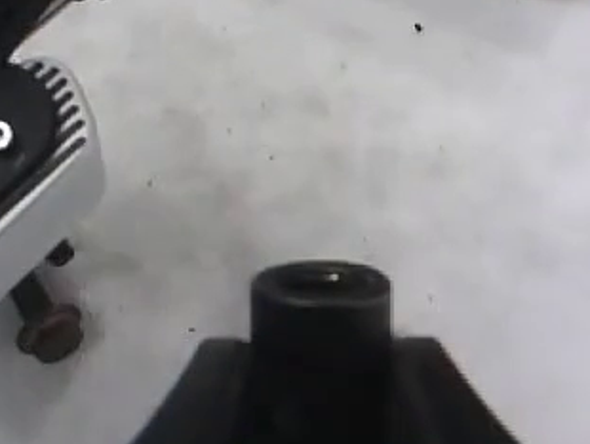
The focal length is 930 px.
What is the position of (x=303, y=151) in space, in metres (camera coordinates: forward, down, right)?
(0.332, -0.025, 0.003)

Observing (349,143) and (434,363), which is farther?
(349,143)

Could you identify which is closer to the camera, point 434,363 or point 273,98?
point 434,363

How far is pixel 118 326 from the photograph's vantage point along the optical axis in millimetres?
306

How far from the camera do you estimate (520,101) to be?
34.1 cm

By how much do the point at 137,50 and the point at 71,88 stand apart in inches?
7.00

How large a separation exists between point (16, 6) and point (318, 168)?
13.1 cm

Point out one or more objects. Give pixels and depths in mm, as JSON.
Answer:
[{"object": "black sleeve", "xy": [314, 406], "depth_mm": 109}]

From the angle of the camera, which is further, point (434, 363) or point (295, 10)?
point (295, 10)

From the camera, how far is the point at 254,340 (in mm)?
112

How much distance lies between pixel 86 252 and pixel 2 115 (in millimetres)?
151

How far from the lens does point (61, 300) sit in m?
0.309

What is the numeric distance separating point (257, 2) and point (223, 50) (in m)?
0.026

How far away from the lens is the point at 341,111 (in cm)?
33.9

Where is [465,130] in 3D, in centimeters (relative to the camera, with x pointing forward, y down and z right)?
(33.6, -3.3, 6.2)

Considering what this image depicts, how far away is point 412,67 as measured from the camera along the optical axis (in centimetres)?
34.7

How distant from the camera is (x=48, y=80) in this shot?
0.172m

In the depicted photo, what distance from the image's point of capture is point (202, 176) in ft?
1.075
